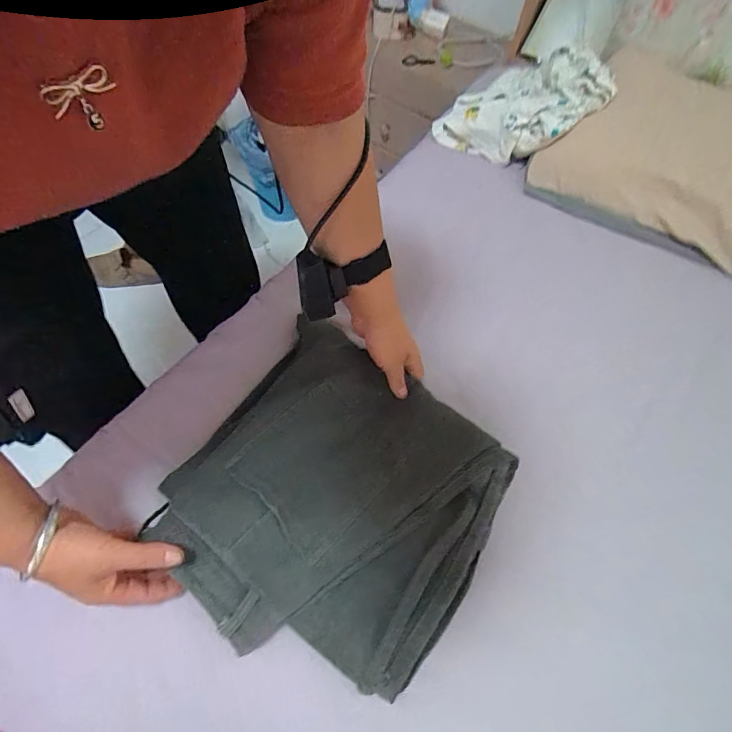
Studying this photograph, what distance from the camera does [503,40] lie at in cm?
107.8

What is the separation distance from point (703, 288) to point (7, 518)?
96.0 cm

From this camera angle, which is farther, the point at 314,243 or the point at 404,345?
the point at 404,345

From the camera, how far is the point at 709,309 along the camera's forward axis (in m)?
0.725

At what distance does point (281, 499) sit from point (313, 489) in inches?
1.38

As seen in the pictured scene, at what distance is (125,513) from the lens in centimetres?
47.0

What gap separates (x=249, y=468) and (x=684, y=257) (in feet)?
2.538

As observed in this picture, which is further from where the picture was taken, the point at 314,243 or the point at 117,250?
the point at 117,250

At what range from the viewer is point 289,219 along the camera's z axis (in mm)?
1296

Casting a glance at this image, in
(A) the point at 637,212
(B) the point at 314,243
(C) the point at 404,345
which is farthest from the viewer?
(A) the point at 637,212

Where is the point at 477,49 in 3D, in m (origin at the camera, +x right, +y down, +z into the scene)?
(0.299, -0.846, 1.142)

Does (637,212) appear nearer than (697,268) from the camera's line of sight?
No

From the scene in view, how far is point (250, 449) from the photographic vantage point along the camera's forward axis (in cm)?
48.5

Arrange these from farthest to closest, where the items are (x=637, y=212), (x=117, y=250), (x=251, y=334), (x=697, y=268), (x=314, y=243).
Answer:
1. (x=117, y=250)
2. (x=637, y=212)
3. (x=697, y=268)
4. (x=251, y=334)
5. (x=314, y=243)

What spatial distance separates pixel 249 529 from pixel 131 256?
1.045 metres

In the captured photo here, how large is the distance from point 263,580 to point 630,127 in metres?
1.009

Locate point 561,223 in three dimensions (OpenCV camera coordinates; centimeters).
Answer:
(38.0, -27.7, 82.9)

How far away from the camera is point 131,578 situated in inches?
15.90

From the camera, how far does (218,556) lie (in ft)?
1.394

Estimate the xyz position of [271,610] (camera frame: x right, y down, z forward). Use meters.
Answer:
(-0.091, 0.233, 0.407)

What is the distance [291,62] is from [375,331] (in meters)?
0.262

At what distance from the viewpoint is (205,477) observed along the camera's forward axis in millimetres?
468

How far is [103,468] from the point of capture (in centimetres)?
49.3
